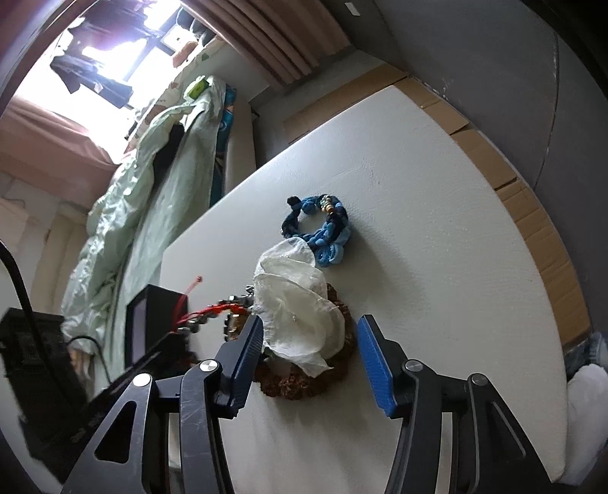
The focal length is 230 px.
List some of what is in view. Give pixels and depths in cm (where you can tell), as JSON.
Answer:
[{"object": "brown scrunchie", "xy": [304, 380]}, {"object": "white fabric flower", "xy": [300, 304], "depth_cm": 11.7}, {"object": "blue braided bracelet", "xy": [323, 228]}, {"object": "red cord bracelet", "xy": [205, 312]}]

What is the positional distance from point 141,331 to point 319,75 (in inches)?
59.47

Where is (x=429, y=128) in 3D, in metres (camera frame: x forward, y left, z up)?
(0.141, -0.094, 0.103)

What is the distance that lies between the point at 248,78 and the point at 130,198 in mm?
1149

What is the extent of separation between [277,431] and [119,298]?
2.130ft

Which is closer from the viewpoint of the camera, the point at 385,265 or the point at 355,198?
the point at 385,265

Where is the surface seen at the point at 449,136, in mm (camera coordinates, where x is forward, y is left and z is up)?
(130, -103, 91)

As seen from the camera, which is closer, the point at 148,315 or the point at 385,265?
the point at 385,265

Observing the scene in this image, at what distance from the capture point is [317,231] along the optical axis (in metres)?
0.17

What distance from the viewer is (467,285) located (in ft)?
0.34

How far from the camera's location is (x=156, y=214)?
0.49 meters

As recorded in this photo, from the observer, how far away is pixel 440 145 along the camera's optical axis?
0.437 ft

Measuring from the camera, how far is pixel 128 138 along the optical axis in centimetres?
149.5

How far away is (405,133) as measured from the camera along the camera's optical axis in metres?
0.15

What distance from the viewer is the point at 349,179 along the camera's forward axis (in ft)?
0.57

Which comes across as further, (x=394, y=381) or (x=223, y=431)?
(x=223, y=431)

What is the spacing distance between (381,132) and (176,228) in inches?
16.55

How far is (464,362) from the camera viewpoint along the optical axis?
0.307 ft
